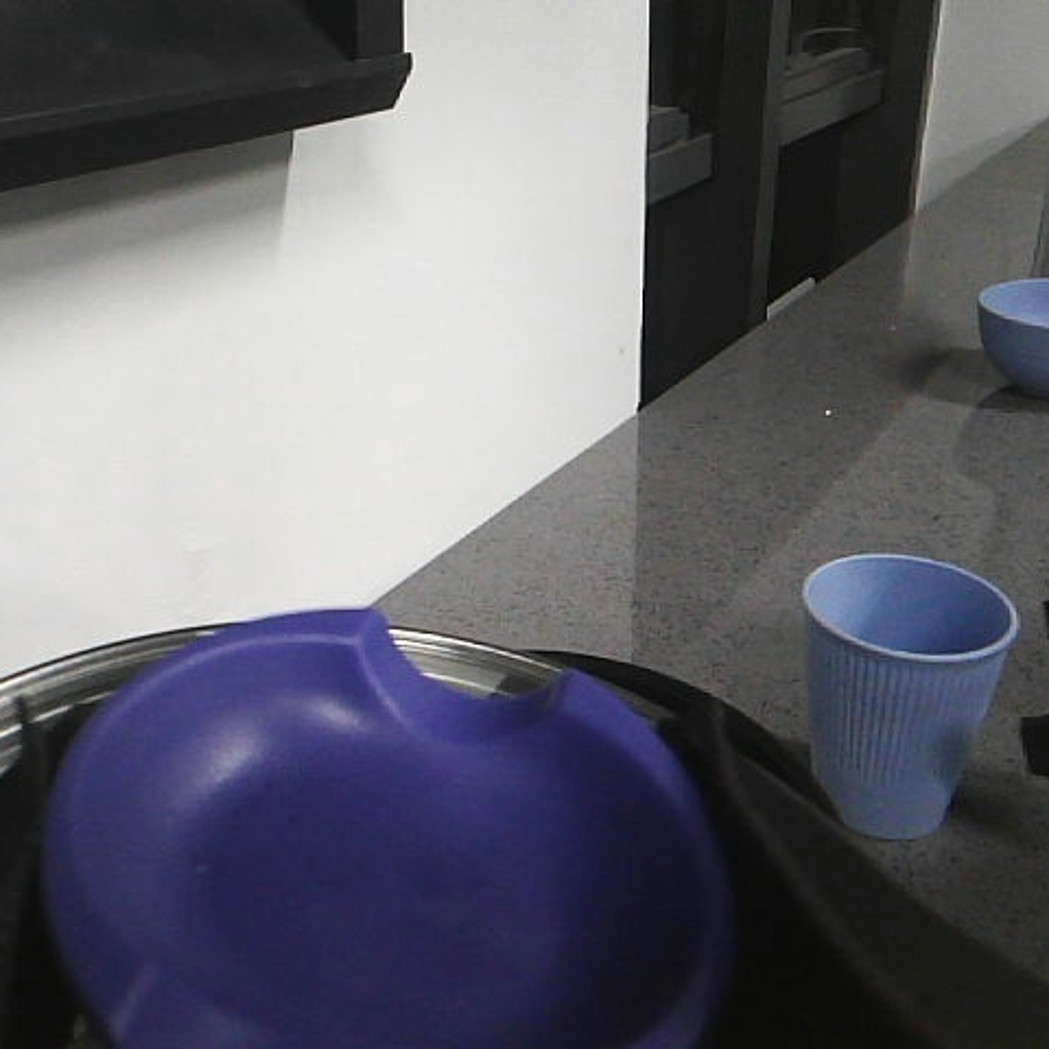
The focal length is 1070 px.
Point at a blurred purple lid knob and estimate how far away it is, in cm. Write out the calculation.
Position in the image: (379, 851)
Edges: (46, 829), (711, 829)
Apparent size = 711 - 46 = 665 px
Actual size ≈ 5.0 cm
Distance from the camera = focal length × actual size / apparent size = 1070 × 5.0 / 665 = 8.0 cm
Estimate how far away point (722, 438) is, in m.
0.850
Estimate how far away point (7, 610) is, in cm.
46.9
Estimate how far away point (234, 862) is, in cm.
8.4
